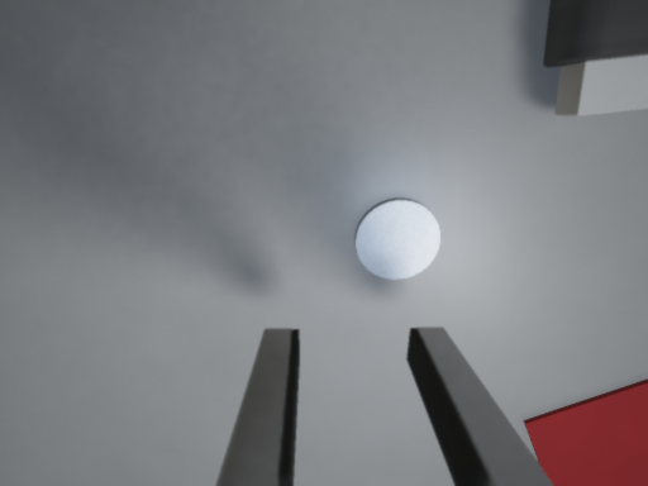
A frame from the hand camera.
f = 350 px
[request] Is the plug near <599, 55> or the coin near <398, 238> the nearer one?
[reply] plug
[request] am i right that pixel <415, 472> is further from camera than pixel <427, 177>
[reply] yes
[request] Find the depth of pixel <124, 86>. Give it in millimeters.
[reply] 80
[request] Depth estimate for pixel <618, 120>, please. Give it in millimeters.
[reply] 83
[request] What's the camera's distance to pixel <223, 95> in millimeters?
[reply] 81
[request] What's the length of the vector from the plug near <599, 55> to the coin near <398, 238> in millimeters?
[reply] 54
